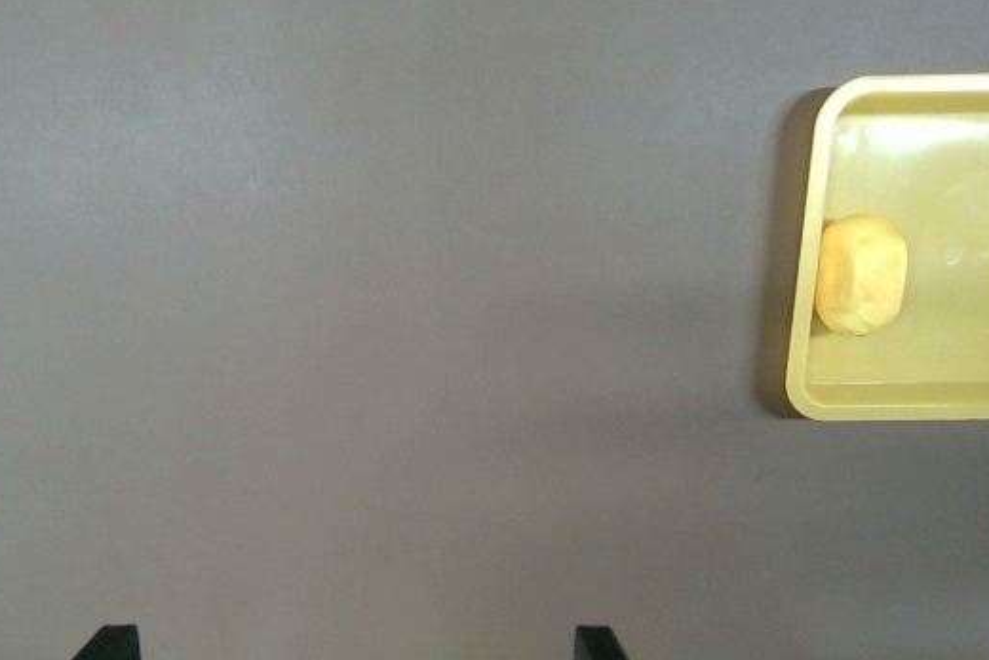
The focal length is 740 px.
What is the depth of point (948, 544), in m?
0.647
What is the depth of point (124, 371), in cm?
63.4
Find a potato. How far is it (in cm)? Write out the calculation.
Position in the image: (862, 276)
Edge pixels: (855, 333), (867, 216)
Size in pixels = sqrt((867 - 855)^2 + (333 - 216)^2) = 118 px
Physical size: about 9.1 cm
Depth = focal length * physical size / size in pixels = 740 * 9.1 / 118 = 57.1 cm
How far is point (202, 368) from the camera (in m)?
0.631
